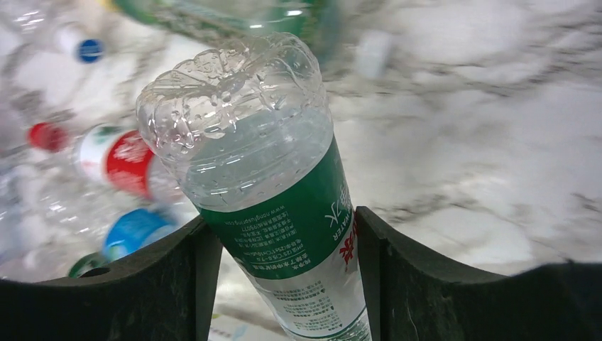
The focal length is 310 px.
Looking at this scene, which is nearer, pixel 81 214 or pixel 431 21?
pixel 431 21

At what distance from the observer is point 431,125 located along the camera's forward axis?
0.229 meters

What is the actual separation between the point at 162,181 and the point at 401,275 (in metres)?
0.233

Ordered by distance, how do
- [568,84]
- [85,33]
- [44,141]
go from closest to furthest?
[568,84], [85,33], [44,141]

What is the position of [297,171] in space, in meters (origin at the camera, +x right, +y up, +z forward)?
(-0.002, 0.000, 0.093)

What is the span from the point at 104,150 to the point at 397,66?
0.855ft

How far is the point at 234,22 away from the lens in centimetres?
19.9

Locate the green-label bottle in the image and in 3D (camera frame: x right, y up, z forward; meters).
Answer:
(248, 143), at (-0.015, 0.008, 0.087)

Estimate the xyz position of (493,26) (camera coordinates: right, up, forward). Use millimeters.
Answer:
(125, 96, 200)

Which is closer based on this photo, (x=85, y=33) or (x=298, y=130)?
(x=298, y=130)

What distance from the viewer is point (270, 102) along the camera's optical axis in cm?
8.7

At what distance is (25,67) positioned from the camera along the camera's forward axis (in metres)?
0.374

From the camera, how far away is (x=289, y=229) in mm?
101

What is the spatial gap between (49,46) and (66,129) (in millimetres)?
96

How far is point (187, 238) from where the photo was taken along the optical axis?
0.100 metres

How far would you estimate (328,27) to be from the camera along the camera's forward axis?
0.778 ft

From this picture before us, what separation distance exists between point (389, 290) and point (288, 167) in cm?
4.7

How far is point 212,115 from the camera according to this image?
85 millimetres
